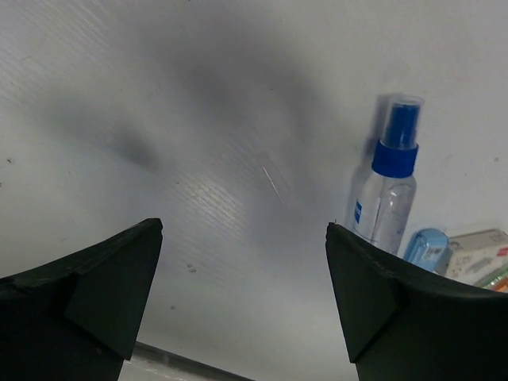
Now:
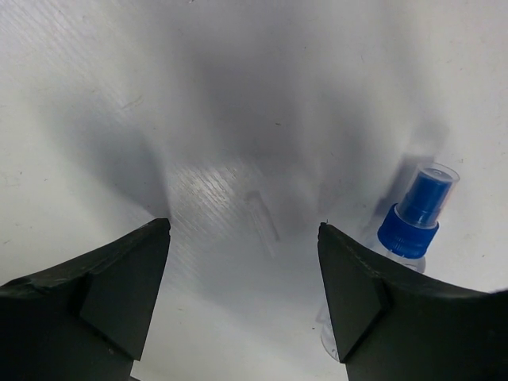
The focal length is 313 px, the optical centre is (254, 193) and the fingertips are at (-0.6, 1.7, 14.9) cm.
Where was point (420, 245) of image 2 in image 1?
[407, 165]
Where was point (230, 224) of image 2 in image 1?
[247, 185]
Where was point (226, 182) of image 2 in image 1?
[236, 150]
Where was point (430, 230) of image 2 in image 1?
[413, 150]
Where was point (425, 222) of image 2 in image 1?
[407, 143]
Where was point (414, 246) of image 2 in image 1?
[403, 166]
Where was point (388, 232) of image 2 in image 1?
[379, 161]
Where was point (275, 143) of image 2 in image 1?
[271, 107]
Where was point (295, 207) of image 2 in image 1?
[298, 160]
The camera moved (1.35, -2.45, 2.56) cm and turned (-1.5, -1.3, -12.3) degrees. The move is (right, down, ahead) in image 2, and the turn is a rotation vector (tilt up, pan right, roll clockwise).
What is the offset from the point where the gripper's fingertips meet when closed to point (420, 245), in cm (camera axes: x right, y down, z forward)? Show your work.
In image 1: (407, 165)
Lens distortion: small
Without the rotation = (407, 165) rotated by (1.5, 1.3, 12.3) degrees = (419, 191)
Disparity in y = 191 - 245 = -54 px
Pixels from centre = 191 - 193 = -2 px
Depth = (focal length * move down - pixels from centre * move ahead) / disparity = (313 * (-2.45) - (-2) * 2.56) / (-54) = (-766.85 - (-5.12)) / (-54) = -761.73 / (-54) = 14.1 cm
Right of the camera = (x - centre x) * depth / focal length = (420 - 254) * 14.1 / 313 = 7.5 cm
Down from the camera = (y - centre y) * depth / focal length = (245 - 193) * 14.1 / 313 = 2.3 cm
Offset = (right, down, depth) - fingertips = (7.5, 2.3, 14.1) - (-0.6, 1.7, 14.9) = (8.1, 0.6, -0.8) cm
Is that point where the fingertips would close? no
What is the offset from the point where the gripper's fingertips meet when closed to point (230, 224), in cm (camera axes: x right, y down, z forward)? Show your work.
In image 1: (247, 185)
Lens distortion: small
Without the rotation = (247, 185) rotated by (1.5, 1.3, 12.3) degrees = (257, 176)
Disparity in y = 176 - 224 = -48 px
Pixels from centre = 176 - 193 = -17 px
Depth = (focal length * move down - pixels from centre * move ahead) / disparity = (313 * (-2.45) - (-17) * 2.56) / (-48) = (-766.85 - (-43.52)) / (-48) = -723.33 / (-48) = 15.1 cm
Right of the camera = (x - centre x) * depth / focal length = (230 - 254) * 15.1 / 313 = -1.2 cm
Down from the camera = (y - centre y) * depth / focal length = (224 - 193) * 15.1 / 313 = 1.5 cm
Offset = (right, down, depth) - fingertips = (-1.2, 1.5, 15.1) - (-0.6, 1.7, 14.9) = (-0.6, -0.2, 0.2) cm
Is that point where the fingertips would close? yes
